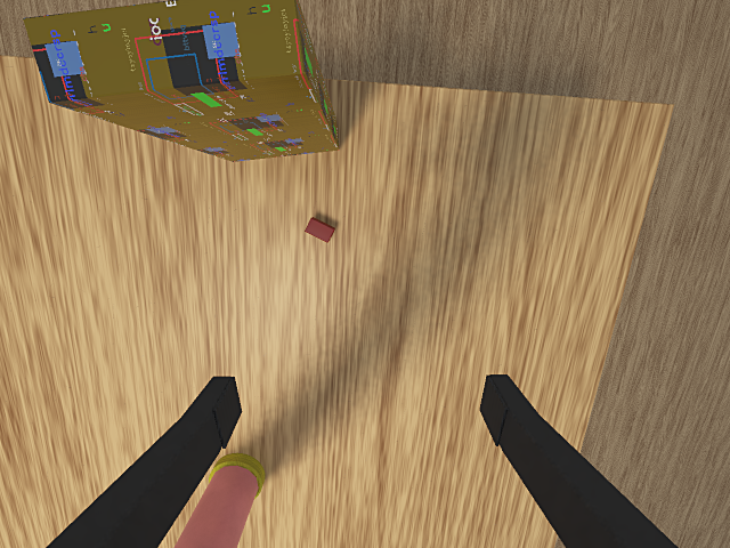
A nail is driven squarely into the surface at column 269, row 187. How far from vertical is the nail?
Approx. 0°.
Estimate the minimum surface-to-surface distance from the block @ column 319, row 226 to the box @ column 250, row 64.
Approx. 3.3 in.
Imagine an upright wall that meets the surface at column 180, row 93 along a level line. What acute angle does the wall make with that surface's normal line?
Approx. 89°.
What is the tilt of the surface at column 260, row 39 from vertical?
Approx. 90°.
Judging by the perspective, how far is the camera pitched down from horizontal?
Approx. 77°.
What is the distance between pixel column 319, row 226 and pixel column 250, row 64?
Approx. 9.6 in.
